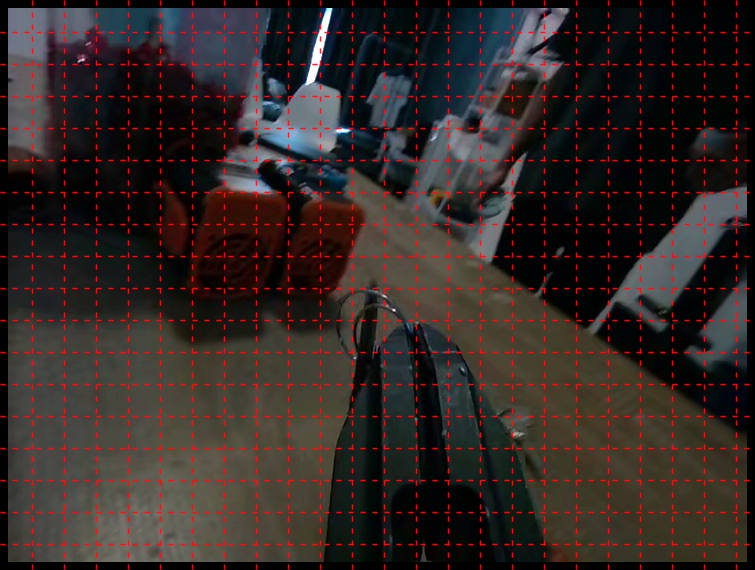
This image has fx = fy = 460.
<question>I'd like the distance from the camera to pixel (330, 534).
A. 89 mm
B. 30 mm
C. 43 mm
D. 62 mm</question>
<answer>D.</answer>
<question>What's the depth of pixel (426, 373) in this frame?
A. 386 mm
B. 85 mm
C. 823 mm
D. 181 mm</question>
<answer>B.</answer>
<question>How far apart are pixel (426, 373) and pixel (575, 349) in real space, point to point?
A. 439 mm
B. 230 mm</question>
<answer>A.</answer>
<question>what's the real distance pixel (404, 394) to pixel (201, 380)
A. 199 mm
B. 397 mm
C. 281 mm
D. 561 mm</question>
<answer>A.</answer>
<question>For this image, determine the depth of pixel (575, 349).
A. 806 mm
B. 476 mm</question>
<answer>B.</answer>
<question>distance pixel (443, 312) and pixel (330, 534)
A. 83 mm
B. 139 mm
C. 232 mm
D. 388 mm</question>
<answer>D.</answer>
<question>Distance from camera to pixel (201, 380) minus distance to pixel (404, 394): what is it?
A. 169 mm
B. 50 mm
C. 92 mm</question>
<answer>A.</answer>
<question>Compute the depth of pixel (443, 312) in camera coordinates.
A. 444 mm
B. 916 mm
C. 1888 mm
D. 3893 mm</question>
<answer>A.</answer>
